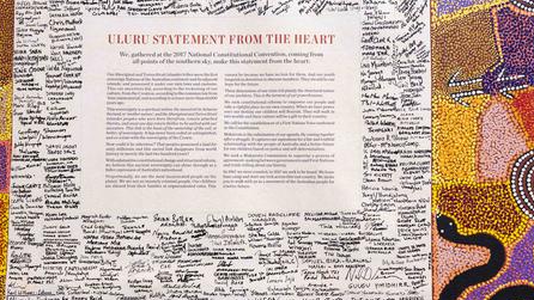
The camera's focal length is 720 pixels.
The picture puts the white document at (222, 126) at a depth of 147cm.
